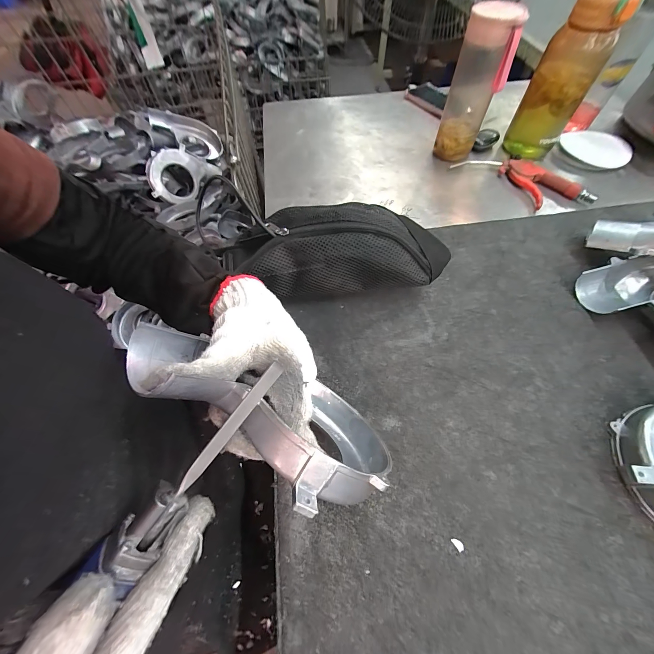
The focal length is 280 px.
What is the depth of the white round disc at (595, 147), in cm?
52.6
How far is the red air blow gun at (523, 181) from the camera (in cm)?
47.7
